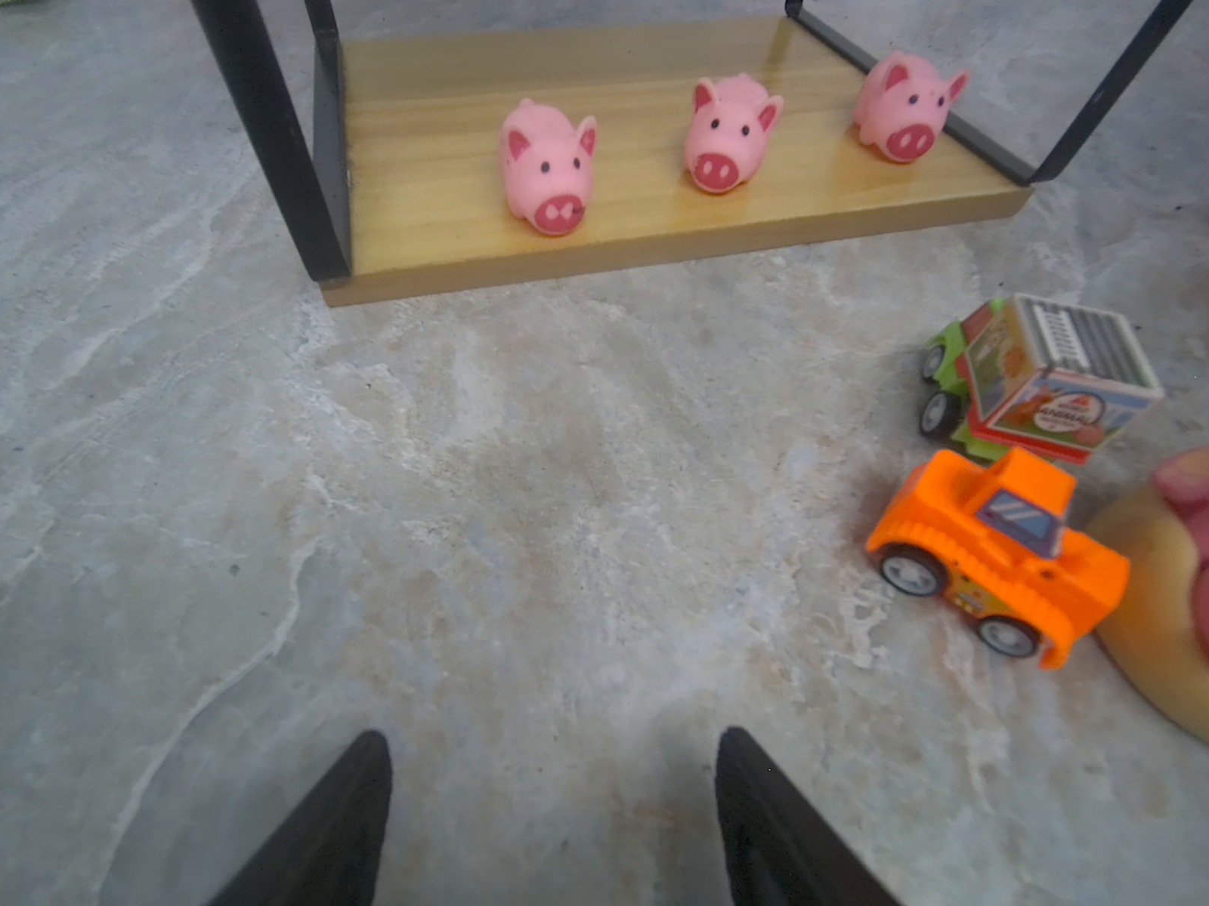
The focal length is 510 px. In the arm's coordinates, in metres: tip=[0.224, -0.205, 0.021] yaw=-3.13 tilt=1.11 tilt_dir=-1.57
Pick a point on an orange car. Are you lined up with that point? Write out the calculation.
Orange car: pixel (970, 539)
Going straight down, the gripper lands at: (549, 768)
Gap right in the picture ≈ 0.092 m
Gap up in the picture ≈ 0.038 m
Picture right, in the arm's axes = (cos(yaw), sin(yaw)) = (cos(-3.13), sin(-3.13)) = (-1.000, -0.012)
Picture up, in the arm's axes = (-sin(yaw), cos(yaw)) = (0.012, -1.000)
Move = gap right × picture right + gap up × picture up = 0.092 × (-1.000, -0.012) + 0.038 × (0.012, -1.000) = (-0.092, -0.039) m
New position = tip + move = (0.224, -0.205) + (-0.092, -0.039) = (0.132, -0.244) m
Length of the move = √((-0.092)² + (-0.039)²) = 0.100 m
Lined up (within 0.02 m)? 0.100 ≥ 0.02, so no
